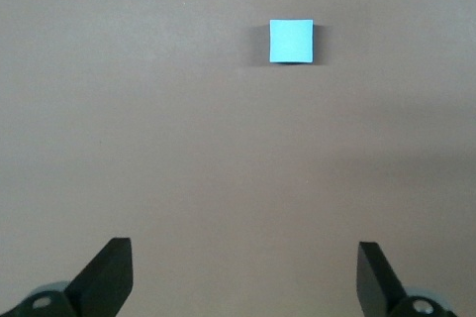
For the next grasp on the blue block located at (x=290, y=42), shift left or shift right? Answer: Confirmed: right.
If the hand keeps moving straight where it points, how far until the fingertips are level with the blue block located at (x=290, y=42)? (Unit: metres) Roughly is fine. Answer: It's 0.39 metres.
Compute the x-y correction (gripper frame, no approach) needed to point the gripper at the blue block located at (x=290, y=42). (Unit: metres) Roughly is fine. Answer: Move the gripper 0.04 metres right and 0.14 metres up.
